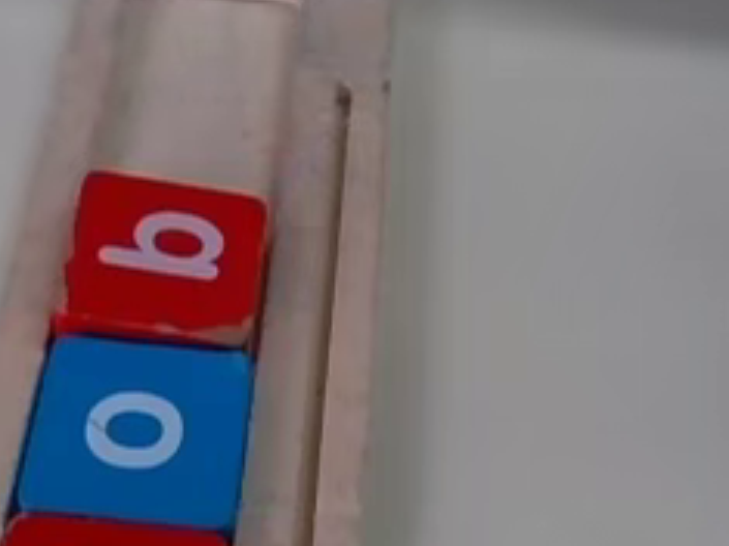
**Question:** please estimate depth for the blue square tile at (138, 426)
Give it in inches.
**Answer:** 7.0 inches.

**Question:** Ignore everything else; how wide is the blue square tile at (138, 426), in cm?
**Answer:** 3.1 centimeters.

